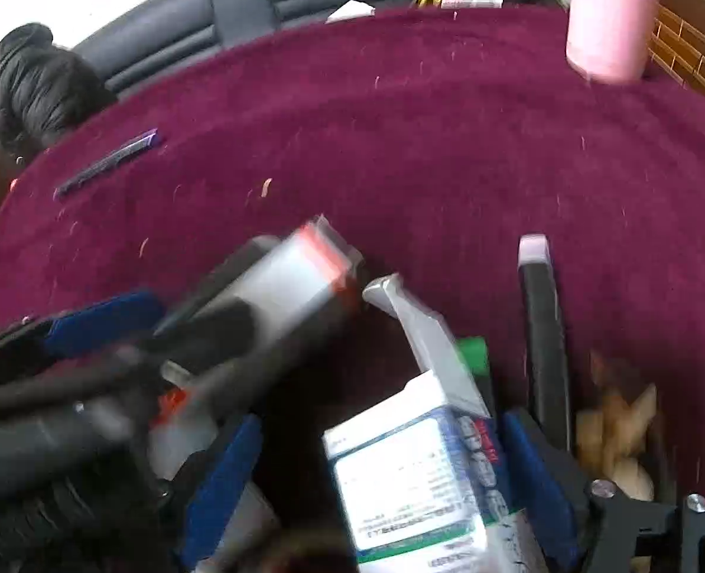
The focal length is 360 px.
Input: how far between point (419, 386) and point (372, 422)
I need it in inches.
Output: 0.6 in
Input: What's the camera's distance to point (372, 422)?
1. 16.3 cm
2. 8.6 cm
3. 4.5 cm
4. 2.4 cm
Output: 2.
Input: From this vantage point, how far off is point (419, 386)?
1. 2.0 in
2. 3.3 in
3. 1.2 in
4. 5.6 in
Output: 2.
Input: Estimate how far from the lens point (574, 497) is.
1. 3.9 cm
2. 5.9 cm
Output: 2.
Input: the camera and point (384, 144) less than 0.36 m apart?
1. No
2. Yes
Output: 2.
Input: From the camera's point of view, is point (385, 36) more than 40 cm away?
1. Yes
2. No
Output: 2.
